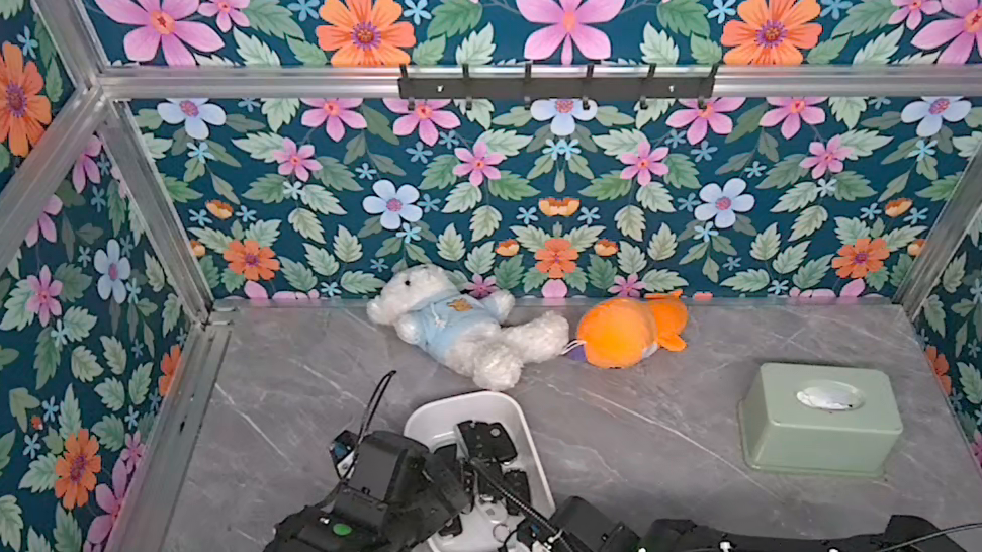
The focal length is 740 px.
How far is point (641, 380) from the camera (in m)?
1.128
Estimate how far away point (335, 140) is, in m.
1.027
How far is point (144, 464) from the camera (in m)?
1.092
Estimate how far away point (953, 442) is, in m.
1.057
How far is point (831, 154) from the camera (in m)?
1.056
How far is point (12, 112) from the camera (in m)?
0.826
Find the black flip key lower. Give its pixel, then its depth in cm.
(484, 444), 101.4 cm
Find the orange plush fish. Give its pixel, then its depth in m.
(614, 333), 1.091 m
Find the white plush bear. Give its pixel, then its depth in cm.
(476, 338), 105.3 cm
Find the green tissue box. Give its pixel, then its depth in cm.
(842, 421), 97.1 cm
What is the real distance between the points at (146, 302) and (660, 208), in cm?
79.0
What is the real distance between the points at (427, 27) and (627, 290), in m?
0.533
